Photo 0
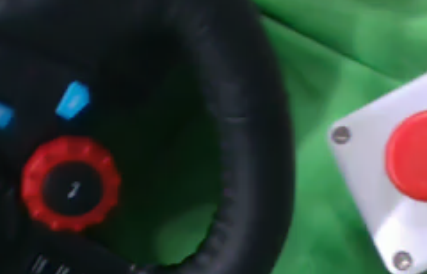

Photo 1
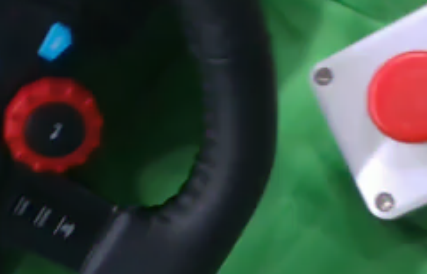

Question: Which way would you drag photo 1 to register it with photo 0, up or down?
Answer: Down.

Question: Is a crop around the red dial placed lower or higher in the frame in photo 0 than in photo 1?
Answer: Lower.

